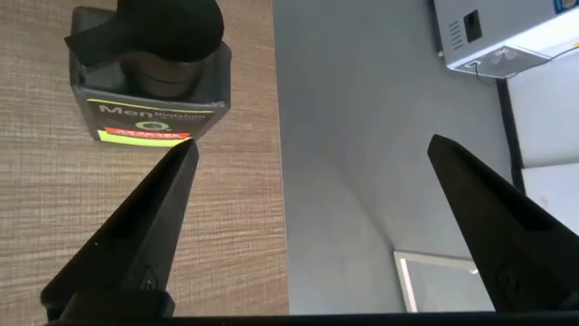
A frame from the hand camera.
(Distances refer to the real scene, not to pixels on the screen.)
Give an estimate of the distance between pixel column 55, row 234 and pixel column 77, row 275. -> That's roughly 0.14 meters.
Which has the larger distance to the camera, pixel column 402, row 14 or pixel column 55, row 234? -> Looks like pixel column 402, row 14.
Which sits further from the lens, pixel column 77, row 275 or pixel column 414, row 164? -> The more distant is pixel column 414, row 164.
the depth at pixel column 123, row 159? -> I'd estimate 0.20 meters.
How far from the camera would you say pixel column 342, row 197 is? -> Close to 1.27 meters.
Depth reading at pixel column 403, row 254? -> Close to 1.37 meters.
